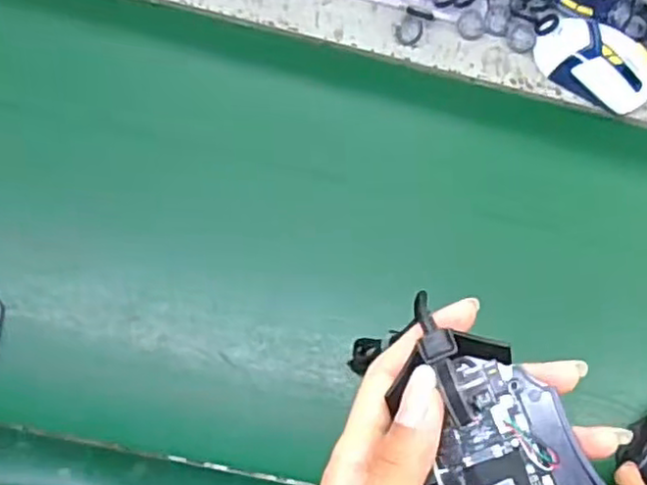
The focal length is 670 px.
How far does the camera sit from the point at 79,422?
605mm

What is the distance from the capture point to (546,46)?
64.6cm

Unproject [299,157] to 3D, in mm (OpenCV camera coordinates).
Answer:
(-16, -69, 599)

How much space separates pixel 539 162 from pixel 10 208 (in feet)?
1.509

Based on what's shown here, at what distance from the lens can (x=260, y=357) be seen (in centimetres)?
60.1

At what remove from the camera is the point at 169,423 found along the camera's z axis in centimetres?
59.4

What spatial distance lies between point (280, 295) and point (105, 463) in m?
0.204

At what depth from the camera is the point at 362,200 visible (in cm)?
59.9

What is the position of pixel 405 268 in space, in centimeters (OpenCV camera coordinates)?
(7.5, 2.5, 59.8)

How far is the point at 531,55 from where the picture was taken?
65.3cm

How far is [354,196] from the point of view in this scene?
0.599 m

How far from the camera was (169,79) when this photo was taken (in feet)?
2.049

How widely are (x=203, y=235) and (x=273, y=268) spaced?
64 mm

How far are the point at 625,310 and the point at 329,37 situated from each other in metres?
0.379

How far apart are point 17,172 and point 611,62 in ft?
1.746

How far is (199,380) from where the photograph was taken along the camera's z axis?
59.9 cm

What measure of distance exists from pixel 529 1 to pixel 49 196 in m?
0.467

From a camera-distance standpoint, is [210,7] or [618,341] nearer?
[618,341]

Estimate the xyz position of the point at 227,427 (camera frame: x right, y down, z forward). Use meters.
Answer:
(-0.080, 0.163, 0.590)
